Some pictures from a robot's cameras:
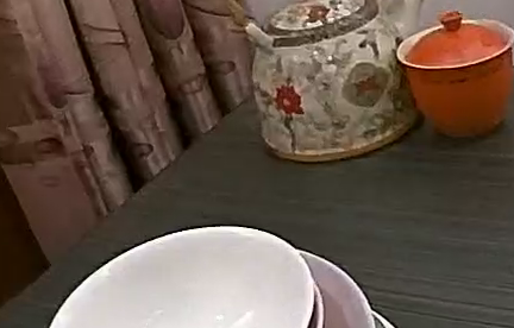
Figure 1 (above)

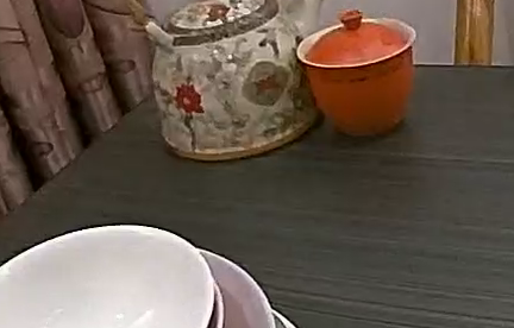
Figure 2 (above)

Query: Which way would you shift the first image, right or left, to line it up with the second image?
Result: left
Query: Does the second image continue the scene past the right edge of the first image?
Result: yes
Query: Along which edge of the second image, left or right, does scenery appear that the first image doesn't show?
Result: right
